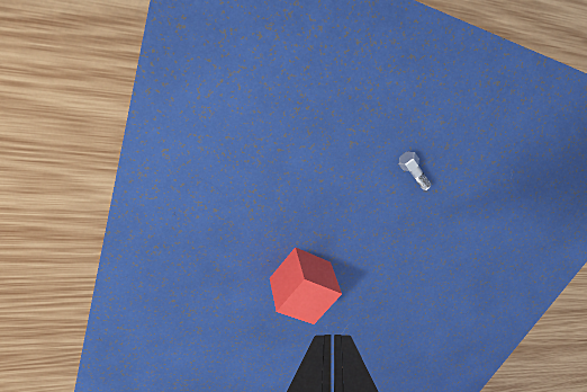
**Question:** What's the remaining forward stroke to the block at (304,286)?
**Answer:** 4 inches more.

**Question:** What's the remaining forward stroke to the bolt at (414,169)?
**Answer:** 5 inches more.

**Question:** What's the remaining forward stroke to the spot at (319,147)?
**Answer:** 4 inches more.

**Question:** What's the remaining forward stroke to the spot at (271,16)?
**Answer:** 3 inches more.

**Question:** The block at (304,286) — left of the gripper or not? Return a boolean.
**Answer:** True

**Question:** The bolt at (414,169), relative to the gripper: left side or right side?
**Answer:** That's right.

